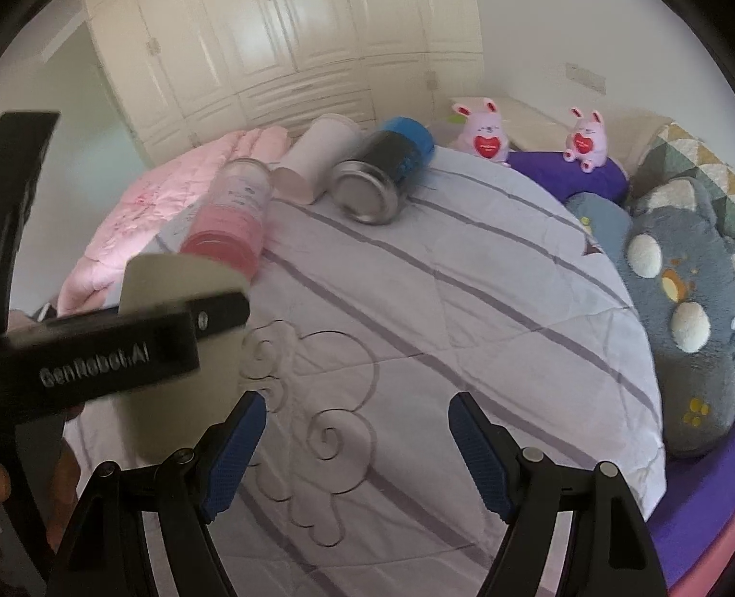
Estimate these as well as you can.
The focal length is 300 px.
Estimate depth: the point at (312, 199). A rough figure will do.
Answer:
approximately 28 centimeters
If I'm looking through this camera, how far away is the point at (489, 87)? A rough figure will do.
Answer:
approximately 144 centimeters
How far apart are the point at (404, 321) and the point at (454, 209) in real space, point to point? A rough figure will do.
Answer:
approximately 12 centimeters
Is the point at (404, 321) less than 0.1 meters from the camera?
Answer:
no
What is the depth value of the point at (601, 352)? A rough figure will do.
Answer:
approximately 14 centimeters
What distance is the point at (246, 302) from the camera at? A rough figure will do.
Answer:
approximately 13 centimeters
